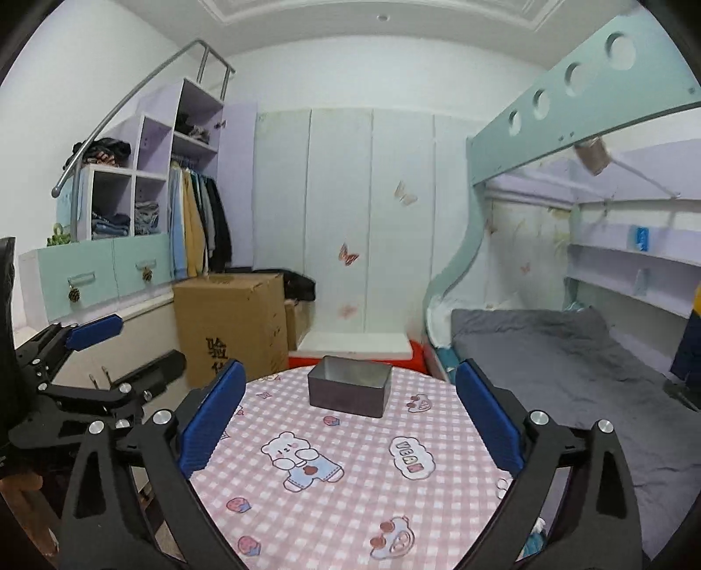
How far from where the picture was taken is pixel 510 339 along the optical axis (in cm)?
117.4

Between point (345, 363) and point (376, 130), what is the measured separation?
1.481 m

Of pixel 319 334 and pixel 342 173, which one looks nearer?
pixel 342 173

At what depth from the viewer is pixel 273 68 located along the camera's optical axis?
1.450 meters

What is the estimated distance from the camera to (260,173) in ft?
5.174

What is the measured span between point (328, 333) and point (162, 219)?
1187mm

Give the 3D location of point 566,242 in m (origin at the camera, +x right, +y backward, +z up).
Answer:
(1.576, -1.485, 0.315)

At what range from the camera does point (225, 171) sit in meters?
1.492

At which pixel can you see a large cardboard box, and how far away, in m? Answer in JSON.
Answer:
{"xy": [230, 324], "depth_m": 1.008}

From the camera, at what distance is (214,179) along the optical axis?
148.9cm

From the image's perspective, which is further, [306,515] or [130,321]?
[130,321]

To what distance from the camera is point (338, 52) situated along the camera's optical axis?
1.403 meters

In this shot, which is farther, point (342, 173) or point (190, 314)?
point (342, 173)

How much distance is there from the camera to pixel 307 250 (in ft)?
5.425

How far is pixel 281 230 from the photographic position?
1.639 m

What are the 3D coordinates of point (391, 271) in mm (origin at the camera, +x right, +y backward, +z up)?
(253, -1642, 91)

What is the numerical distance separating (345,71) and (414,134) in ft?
2.224

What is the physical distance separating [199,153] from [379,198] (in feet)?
3.910
